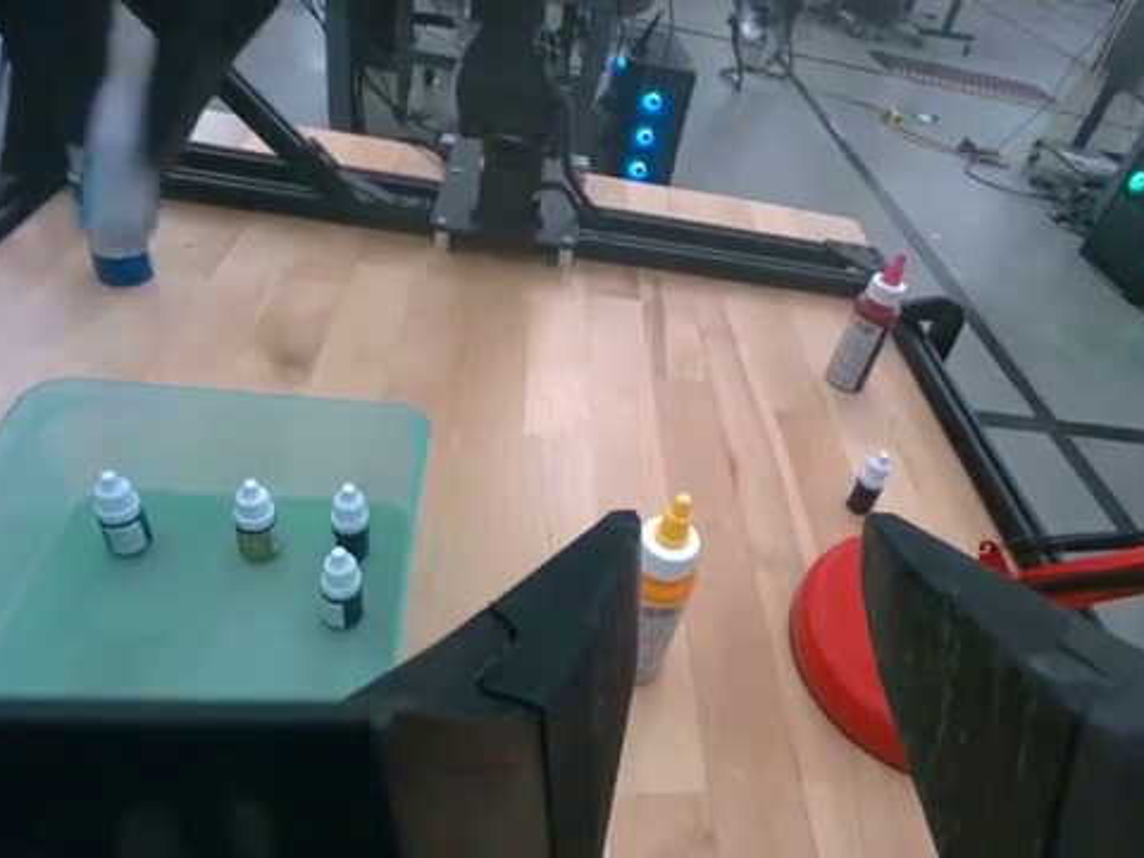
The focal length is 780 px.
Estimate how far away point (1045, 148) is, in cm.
467.5
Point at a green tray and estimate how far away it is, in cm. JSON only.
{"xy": [51, 620], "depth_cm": 35.0}
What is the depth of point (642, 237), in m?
0.75
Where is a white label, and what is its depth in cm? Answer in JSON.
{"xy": [861, 334], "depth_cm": 62.3}
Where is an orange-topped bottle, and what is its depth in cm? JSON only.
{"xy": [670, 539], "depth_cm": 34.1}
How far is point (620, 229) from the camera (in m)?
0.74
